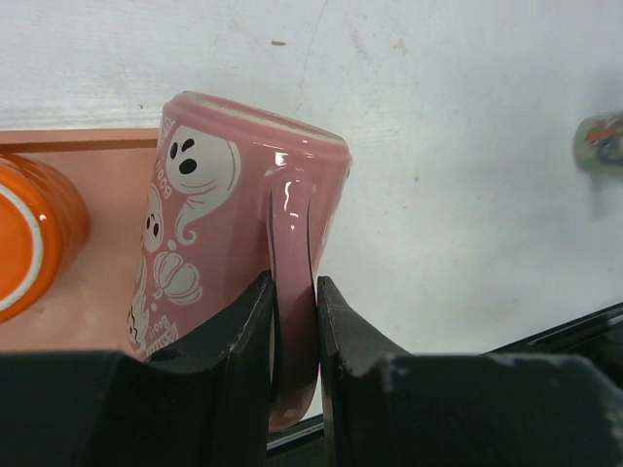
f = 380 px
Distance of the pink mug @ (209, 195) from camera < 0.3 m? Yes
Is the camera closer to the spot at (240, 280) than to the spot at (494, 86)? Yes
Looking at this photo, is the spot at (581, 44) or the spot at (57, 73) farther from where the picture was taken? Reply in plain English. The spot at (581, 44) is the farther one.
